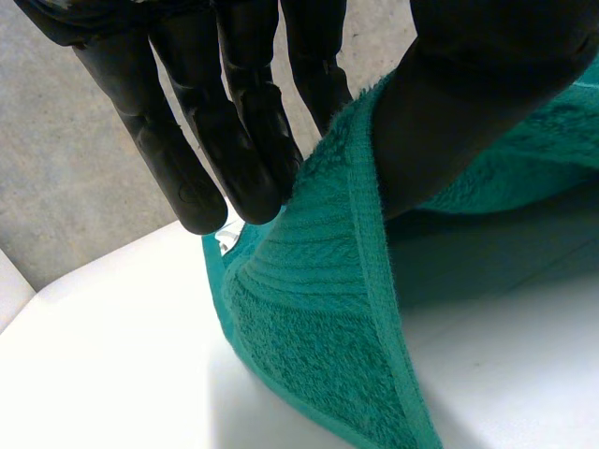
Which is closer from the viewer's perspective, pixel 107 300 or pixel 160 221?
pixel 107 300

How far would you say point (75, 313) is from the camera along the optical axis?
1.561 ft

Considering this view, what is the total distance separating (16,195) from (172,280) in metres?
0.34

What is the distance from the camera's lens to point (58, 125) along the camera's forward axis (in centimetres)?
57.8

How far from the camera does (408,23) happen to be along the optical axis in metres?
0.70

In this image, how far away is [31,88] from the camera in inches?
21.82

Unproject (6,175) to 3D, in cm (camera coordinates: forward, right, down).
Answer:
(57.6, -46.6, -8.3)

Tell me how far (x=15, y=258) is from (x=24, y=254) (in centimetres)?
1.4

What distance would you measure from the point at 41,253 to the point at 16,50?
0.32 metres

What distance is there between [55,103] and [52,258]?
0.26 m

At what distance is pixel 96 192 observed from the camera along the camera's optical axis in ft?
2.03

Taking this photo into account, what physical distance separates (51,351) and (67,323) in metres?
0.05

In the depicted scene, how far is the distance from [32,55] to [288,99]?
401 mm

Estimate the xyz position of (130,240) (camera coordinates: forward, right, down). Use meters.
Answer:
(0.654, -0.303, 0.024)

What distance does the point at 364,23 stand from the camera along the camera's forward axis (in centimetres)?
67.3

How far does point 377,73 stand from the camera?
708mm

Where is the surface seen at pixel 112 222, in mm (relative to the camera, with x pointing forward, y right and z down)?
(639, -328, -10)

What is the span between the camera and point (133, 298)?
453 mm

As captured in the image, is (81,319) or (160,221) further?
(160,221)

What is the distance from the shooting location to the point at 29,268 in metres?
0.62
